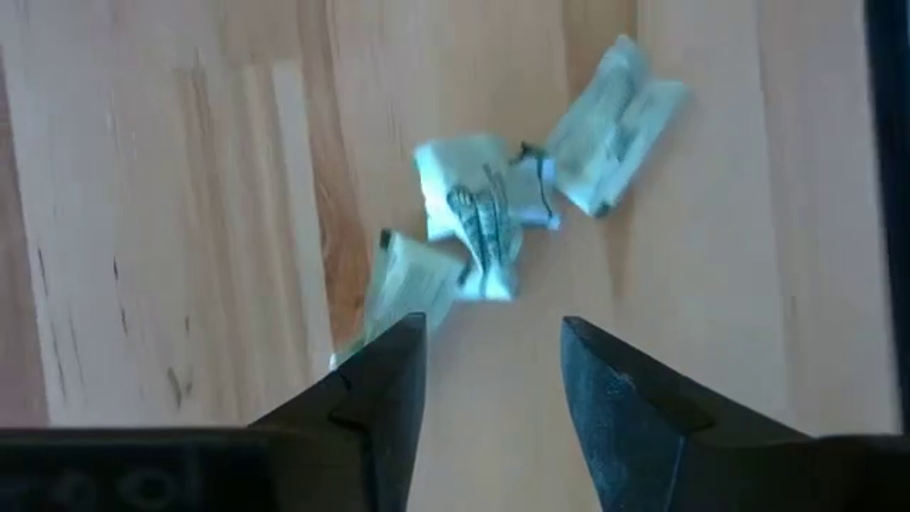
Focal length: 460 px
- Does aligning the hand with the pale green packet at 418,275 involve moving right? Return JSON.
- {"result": false}
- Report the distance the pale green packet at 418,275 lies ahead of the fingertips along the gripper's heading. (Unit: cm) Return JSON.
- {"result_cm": 4.7}
